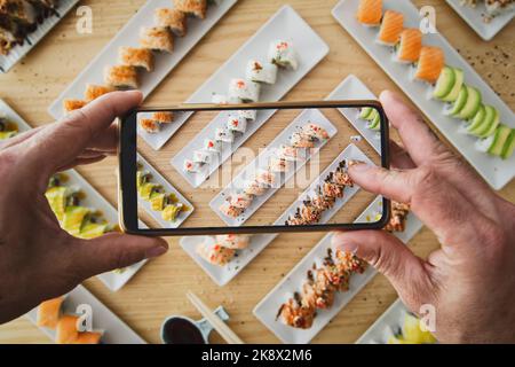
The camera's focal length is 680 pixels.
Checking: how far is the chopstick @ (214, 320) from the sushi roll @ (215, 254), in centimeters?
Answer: Around 7.3 centimeters
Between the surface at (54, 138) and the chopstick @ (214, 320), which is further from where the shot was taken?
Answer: The chopstick @ (214, 320)
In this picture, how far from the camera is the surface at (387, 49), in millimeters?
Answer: Around 719 millimeters
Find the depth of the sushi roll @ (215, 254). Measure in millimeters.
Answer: Around 718 millimeters
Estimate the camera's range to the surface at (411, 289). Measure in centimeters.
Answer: Around 56.7 centimeters
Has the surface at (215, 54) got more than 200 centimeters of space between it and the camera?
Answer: No
